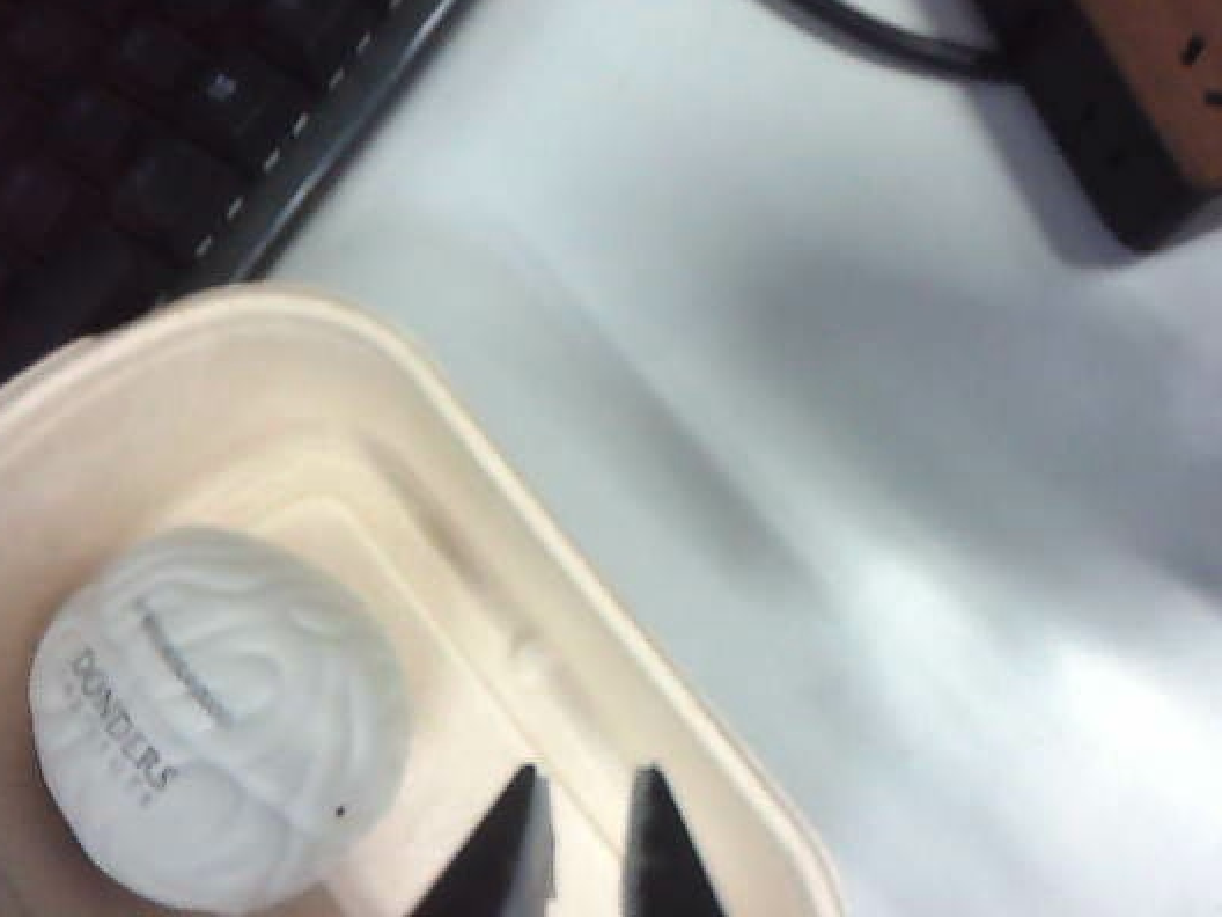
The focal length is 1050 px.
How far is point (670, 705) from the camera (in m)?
0.19
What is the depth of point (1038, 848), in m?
0.23
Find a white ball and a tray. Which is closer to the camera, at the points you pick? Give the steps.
White ball: pixel (216, 742), depth: about 17.6 cm
Tray: pixel (697, 781), depth: about 19.7 cm
Compare the depths: 17.6 < 19.7
Closer: white ball
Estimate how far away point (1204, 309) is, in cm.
26.4
